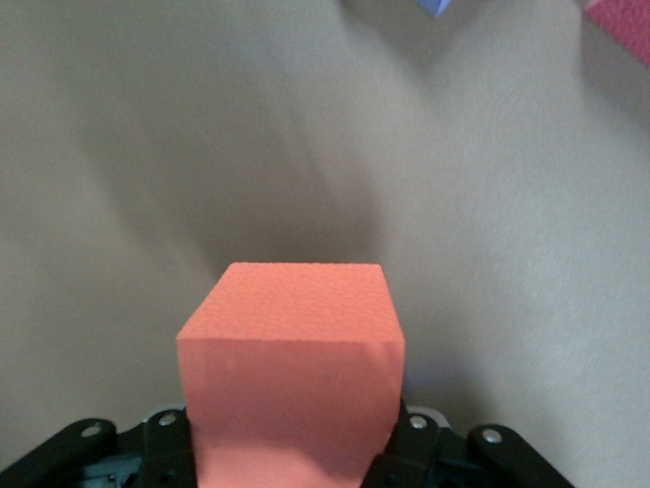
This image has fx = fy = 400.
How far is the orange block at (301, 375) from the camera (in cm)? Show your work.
True span ≈ 5.7 cm
Opposite edges: (181, 375), (402, 375)
Span in pixels = 402 - 181 = 221 px
Depth = focal length · true span / span in pixels = 400 · 5.7 / 221 = 10.3 cm
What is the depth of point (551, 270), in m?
0.20
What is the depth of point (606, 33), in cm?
16.7
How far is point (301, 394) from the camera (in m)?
0.10
